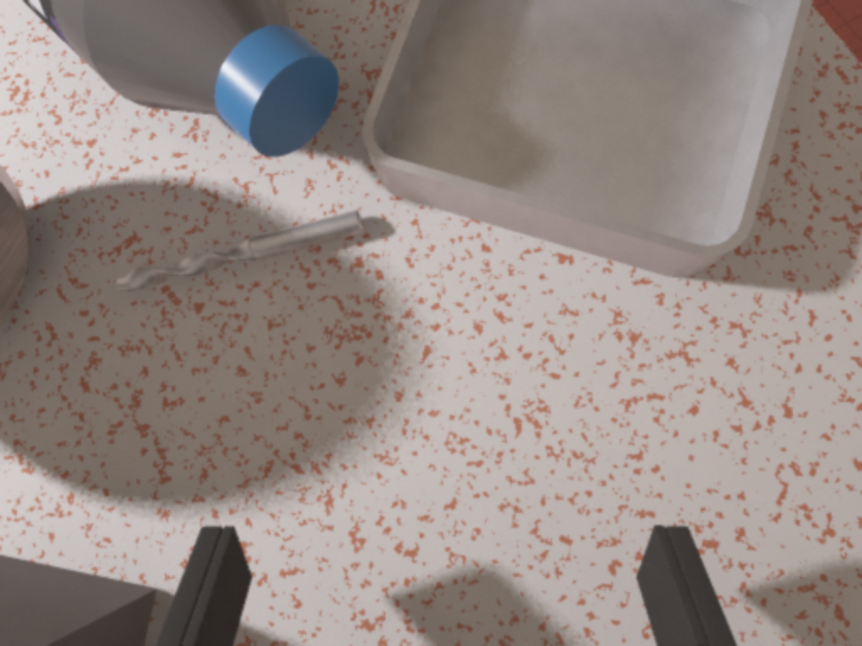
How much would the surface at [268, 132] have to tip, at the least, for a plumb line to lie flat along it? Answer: 0°
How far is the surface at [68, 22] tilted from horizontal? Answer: 60°
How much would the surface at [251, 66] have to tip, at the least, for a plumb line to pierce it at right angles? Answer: 9°
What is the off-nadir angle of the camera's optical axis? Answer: 11°
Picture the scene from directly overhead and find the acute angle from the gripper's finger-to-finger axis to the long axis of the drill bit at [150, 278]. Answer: 13°
